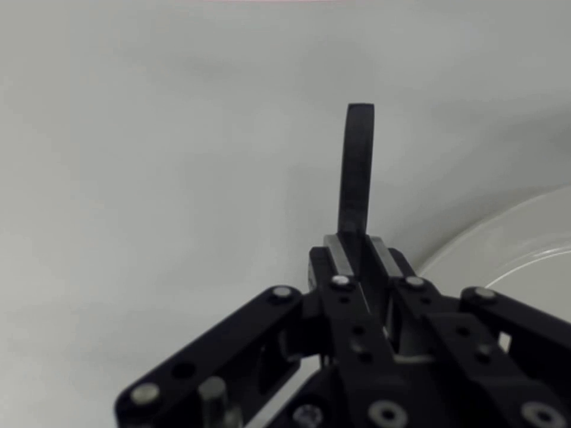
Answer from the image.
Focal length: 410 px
(1) What's your best estimate of how long the knife is? (Unit: cm)
Solution: 5.4
(2) The knife: how wide? (Unit: cm)
Solution: 1.2
(3) What's the depth of the plate in this frame? (Unit: cm)
Solution: 23.2
(4) Depth of the knife from the viewer? (Unit: cm)
Solution: 16.4
